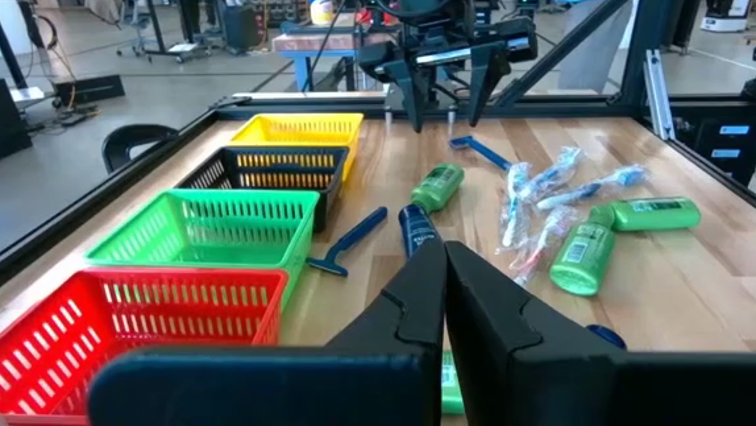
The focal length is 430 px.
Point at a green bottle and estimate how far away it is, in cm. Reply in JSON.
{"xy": [577, 269], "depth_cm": 33.4}
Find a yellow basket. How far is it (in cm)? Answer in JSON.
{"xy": [308, 129], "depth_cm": 61.0}
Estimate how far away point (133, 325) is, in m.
0.310
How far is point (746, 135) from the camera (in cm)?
72.0
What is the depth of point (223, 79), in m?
4.134
